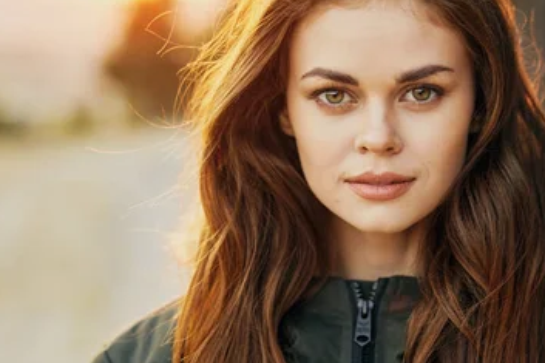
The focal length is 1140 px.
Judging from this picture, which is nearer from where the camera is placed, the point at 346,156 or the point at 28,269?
the point at 346,156

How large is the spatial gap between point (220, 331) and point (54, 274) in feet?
22.9

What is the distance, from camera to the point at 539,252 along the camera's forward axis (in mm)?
2085

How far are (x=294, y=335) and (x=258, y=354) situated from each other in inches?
2.9

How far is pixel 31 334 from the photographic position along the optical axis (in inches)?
290

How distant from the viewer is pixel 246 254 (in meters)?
2.21

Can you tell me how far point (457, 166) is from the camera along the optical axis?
207 centimetres

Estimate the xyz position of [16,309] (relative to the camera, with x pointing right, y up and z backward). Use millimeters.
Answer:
(-1795, -899, -8078)

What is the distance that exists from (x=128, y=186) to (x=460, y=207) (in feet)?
33.2

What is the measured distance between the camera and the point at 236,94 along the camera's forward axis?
216 cm

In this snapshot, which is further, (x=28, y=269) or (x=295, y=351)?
(x=28, y=269)

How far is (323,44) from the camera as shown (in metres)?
2.02

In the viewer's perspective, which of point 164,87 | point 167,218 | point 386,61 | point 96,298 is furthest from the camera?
point 164,87

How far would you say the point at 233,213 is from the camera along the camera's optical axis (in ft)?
7.34

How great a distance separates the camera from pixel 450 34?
2.02 m

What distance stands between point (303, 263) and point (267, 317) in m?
0.13

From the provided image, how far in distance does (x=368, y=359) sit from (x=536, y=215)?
0.42 metres

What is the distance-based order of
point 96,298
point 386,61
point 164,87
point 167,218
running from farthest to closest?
point 164,87 → point 167,218 → point 96,298 → point 386,61

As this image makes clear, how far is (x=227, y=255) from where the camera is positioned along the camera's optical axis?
2219 millimetres

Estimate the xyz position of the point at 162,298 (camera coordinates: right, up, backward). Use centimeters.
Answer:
(-72, -77, -750)

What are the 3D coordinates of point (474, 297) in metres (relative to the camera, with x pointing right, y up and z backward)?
(0.37, -0.21, -2.08)

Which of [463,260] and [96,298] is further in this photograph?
[96,298]

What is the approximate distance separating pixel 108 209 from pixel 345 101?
9234 millimetres
